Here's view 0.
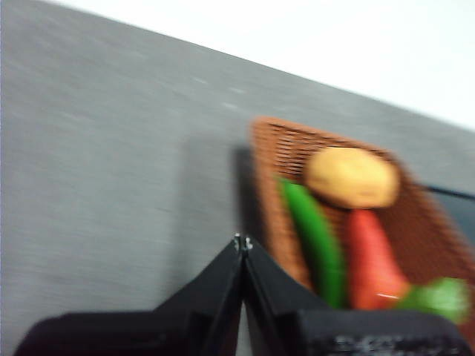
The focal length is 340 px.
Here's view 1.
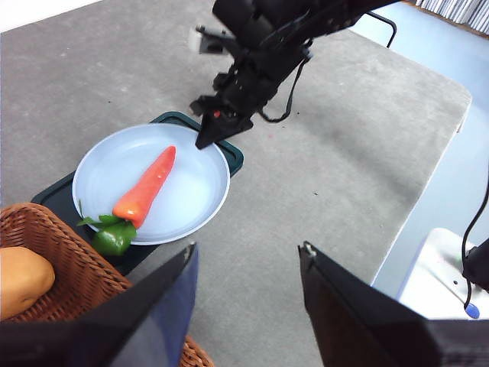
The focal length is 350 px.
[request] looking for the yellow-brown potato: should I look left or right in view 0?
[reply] right
